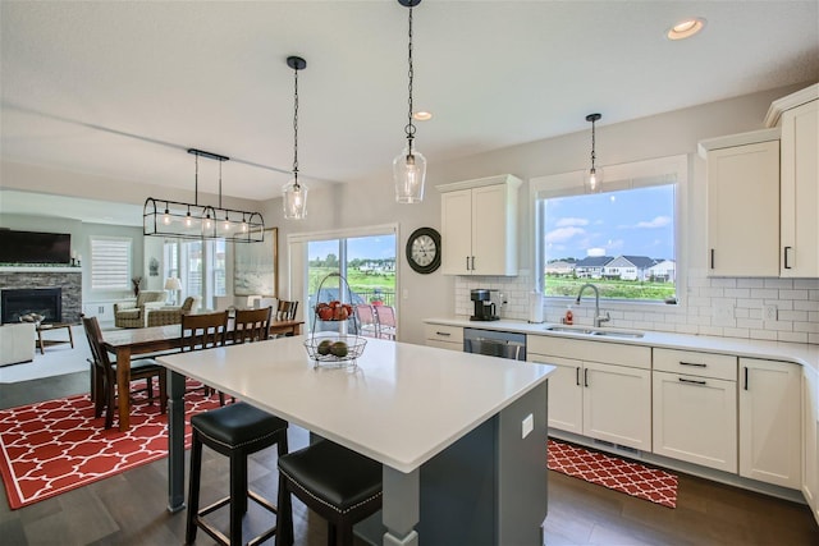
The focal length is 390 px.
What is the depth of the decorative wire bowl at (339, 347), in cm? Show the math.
Endpoints: (303, 344), (366, 344)
Physical size ~ 33.4 cm
Size in pixels = 366 - 303 = 63 px
Depth = focal length * physical size / size in pixels = 390 * 33.4 / 63 = 206.8 cm
